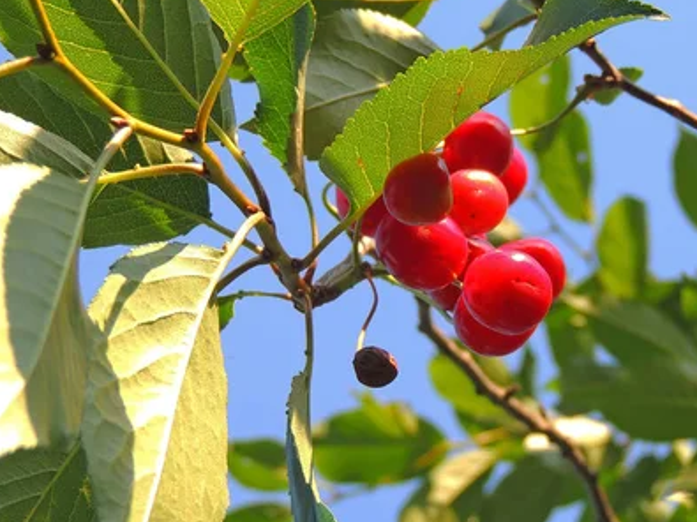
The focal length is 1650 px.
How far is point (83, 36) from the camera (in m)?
0.221
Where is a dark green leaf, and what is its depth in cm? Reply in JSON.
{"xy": [459, 92], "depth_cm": 20.2}
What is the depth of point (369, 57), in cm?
26.3
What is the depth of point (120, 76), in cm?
22.6
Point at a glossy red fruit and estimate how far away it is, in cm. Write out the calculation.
Location: (422, 253)
Edge pixels: (376, 244), (466, 260)
Size in pixels = √((466 - 376)² + (260 - 244)²) = 91 px
True size ≈ 1.3 cm
Depth = focal length × true size / size in pixels = 1650 × 1.3 / 91 = 23.6 cm
